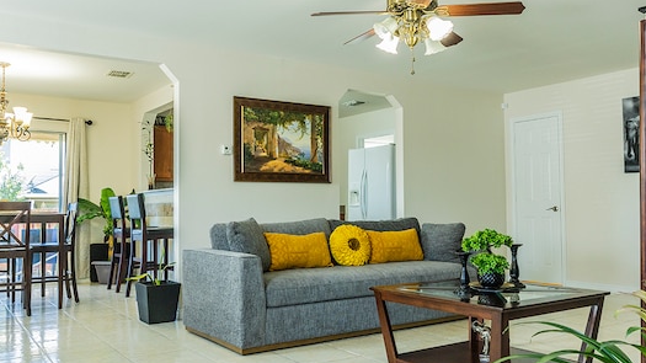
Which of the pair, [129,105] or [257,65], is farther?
[129,105]

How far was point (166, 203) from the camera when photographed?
263 inches

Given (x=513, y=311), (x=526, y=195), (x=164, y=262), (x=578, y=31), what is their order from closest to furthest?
(x=513, y=311)
(x=578, y=31)
(x=164, y=262)
(x=526, y=195)

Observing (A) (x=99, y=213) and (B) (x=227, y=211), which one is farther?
(A) (x=99, y=213)

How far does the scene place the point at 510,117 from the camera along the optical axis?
7300 millimetres

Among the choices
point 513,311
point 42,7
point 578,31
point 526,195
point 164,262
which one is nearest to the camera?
point 513,311

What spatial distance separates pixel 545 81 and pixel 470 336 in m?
4.36

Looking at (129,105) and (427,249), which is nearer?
(427,249)

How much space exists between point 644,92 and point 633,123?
15.4ft

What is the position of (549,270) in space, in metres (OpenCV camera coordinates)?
(2.69, 1.05, 6.85)

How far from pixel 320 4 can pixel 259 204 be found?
2.03 m

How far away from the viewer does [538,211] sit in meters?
6.99

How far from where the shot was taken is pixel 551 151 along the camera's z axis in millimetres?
6875

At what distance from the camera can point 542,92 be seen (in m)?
6.96

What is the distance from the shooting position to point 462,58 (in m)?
5.63

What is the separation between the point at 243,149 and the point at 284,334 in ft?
7.06

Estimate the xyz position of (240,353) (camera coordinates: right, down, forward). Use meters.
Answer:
(-0.50, 1.04, 3.44)

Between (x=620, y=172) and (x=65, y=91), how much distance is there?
21.3 ft

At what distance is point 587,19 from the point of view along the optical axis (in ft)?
14.8

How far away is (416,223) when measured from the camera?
16.9ft

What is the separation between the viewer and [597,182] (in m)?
6.42

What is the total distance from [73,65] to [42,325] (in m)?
2.66

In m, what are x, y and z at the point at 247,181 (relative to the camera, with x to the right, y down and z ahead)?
(-0.69, 0.00, 5.28)
